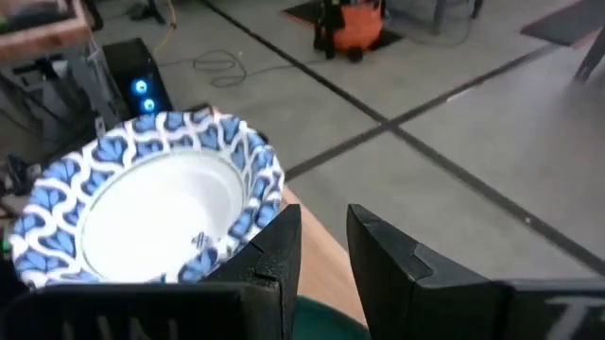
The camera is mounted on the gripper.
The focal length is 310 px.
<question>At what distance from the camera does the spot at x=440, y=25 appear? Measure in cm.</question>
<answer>Around 289.9cm</answer>
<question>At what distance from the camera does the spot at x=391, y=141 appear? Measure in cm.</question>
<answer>Around 181.8cm</answer>
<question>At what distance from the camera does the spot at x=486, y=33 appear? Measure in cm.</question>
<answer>Around 277.7cm</answer>
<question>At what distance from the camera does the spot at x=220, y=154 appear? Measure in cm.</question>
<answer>Around 27.6cm</answer>
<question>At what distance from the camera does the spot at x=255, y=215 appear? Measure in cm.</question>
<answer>Around 20.7cm</answer>
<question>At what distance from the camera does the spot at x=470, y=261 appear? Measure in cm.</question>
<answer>Around 123.8cm</answer>
